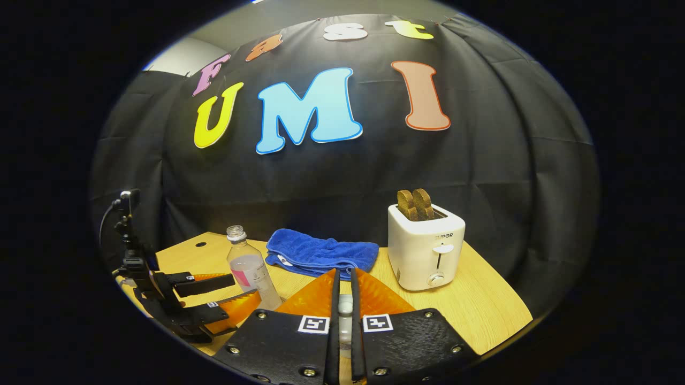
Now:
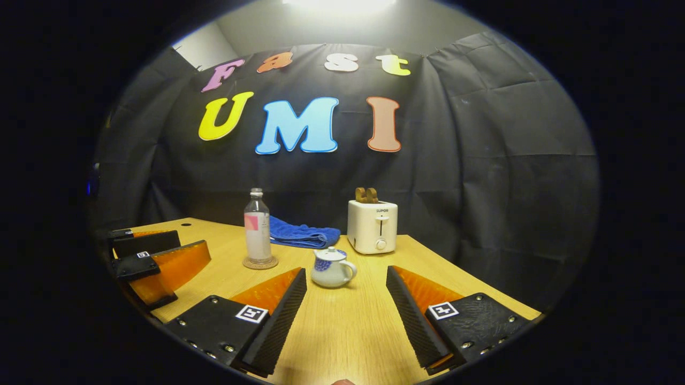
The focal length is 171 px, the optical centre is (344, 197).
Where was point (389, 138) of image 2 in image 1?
[433, 112]
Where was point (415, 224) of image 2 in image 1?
[475, 229]
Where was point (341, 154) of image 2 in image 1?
[370, 139]
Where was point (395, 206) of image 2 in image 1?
[461, 225]
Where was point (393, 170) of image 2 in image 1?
[443, 155]
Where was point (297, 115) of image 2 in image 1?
[301, 96]
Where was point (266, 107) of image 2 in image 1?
[261, 94]
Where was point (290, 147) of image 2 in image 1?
[298, 140]
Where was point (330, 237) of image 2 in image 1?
[363, 263]
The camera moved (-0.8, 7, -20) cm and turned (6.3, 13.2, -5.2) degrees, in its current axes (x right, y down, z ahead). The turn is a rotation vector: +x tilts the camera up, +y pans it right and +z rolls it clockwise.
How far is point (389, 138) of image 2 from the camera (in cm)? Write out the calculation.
Match in image 1: (433, 112)
Lens distortion: too large to triangulate
Depth ~ 69.6 cm
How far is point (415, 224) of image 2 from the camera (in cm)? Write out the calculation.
Match in image 1: (475, 229)
Lens distortion: too large to triangulate
Depth ~ 71.7 cm
